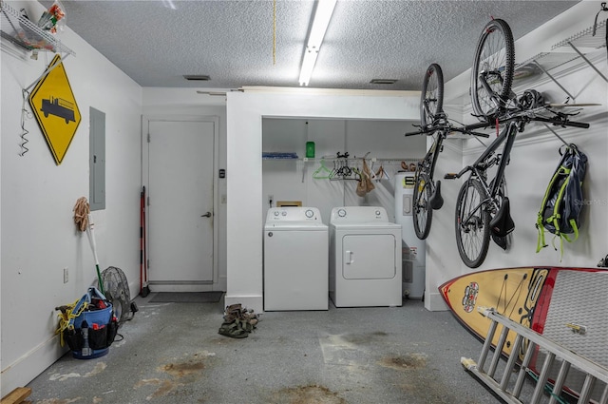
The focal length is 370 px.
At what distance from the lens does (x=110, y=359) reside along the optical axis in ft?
8.87

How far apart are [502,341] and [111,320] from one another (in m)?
2.76

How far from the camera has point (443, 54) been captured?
3365 mm

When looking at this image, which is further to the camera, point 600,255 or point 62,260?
point 62,260

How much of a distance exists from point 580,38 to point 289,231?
278cm

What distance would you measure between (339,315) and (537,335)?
6.62 ft

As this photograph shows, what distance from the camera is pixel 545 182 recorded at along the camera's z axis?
2.76 meters

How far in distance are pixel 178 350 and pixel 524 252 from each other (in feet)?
9.56

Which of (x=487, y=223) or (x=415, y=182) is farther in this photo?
(x=415, y=182)

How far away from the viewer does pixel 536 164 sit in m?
2.86

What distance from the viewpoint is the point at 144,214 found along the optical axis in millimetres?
4477

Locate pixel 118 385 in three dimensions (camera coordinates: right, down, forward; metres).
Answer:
(-1.19, 1.18, 2.34)

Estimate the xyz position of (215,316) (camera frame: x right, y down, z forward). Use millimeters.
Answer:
(-900, 1155, 3701)

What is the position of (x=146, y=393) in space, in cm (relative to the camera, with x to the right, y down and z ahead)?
(-97, 118, 226)

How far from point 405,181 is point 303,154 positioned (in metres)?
1.37

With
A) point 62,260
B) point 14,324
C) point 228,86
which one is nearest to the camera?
point 14,324

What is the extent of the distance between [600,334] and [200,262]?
3.93 metres

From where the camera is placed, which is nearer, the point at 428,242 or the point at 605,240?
the point at 605,240

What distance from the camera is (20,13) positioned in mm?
2115

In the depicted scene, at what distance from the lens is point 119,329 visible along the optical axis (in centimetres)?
332

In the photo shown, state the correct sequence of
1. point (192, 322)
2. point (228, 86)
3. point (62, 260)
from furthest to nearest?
point (228, 86)
point (192, 322)
point (62, 260)

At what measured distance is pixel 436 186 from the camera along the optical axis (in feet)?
10.3

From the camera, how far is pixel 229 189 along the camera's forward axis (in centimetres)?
384
